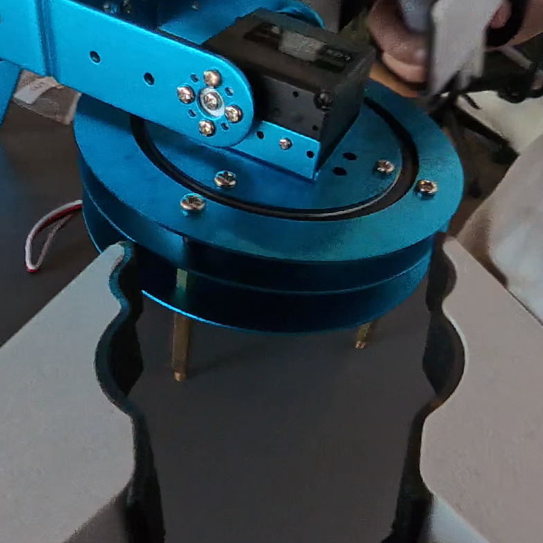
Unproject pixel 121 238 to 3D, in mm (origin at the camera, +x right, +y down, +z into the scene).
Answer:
(-39, -8, 149)

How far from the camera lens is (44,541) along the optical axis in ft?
0.214

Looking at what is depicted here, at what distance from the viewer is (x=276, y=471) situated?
0.577 feet

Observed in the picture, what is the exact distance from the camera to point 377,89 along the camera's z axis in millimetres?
204

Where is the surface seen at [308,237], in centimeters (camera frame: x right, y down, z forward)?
(1.0, -0.8, 13.9)

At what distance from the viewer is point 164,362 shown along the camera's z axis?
0.199 m

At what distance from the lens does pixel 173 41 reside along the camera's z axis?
14.1cm

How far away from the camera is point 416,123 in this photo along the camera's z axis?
0.620 ft

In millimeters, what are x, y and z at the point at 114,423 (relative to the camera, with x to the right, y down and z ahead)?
(-22, 22, 81)

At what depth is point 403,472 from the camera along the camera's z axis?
0.594 ft

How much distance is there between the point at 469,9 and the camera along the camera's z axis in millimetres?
192

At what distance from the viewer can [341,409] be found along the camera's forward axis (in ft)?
0.644
